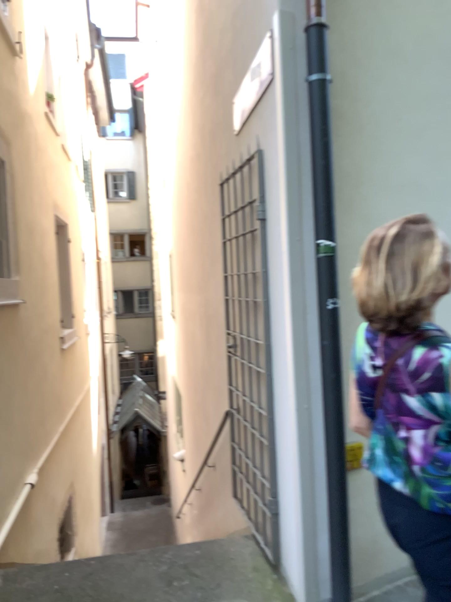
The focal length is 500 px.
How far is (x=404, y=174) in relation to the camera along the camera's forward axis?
2404 millimetres

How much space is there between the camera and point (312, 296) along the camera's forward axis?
2.08 metres

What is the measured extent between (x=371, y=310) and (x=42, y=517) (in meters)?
4.33

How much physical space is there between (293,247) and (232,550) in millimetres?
1729

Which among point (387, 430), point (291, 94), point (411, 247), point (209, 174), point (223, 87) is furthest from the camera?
point (209, 174)

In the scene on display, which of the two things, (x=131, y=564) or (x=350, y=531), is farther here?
(x=131, y=564)

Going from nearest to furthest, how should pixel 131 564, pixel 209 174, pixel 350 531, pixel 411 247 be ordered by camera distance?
pixel 411 247 < pixel 350 531 < pixel 131 564 < pixel 209 174

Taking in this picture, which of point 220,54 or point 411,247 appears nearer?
point 411,247

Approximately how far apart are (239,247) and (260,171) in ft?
1.92

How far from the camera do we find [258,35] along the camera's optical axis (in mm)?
2400

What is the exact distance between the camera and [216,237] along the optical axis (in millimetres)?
4023

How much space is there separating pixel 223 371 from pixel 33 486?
1.90m

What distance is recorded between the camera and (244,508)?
10.3 feet

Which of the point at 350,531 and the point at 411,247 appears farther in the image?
the point at 350,531

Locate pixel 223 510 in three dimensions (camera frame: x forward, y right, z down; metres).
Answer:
(4.36, -0.03, 1.86)

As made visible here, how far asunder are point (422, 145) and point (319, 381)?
1297 mm

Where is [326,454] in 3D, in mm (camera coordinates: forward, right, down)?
(2115, 427, 659)

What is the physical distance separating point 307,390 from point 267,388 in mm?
418

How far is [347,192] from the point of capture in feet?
7.34

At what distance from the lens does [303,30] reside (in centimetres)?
211

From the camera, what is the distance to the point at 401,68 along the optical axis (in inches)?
93.7

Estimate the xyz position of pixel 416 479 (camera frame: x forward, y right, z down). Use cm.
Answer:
(115, 44, 42)

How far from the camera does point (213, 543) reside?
2.79 metres
